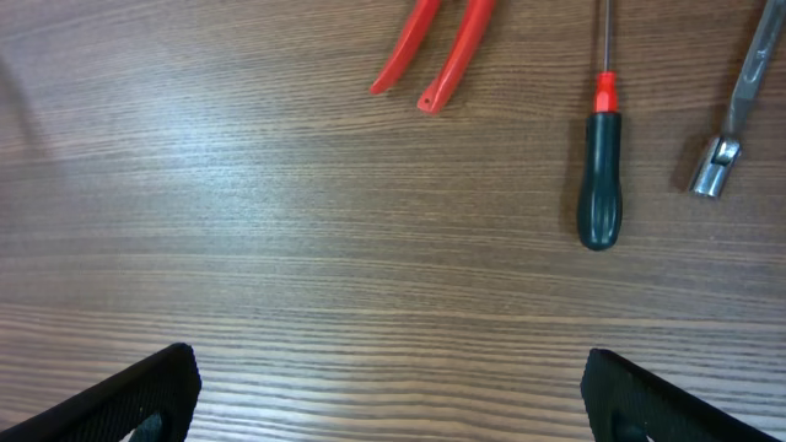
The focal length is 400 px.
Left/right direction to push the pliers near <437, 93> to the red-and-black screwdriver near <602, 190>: right.
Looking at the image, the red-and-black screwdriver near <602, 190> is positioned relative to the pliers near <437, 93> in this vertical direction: down.
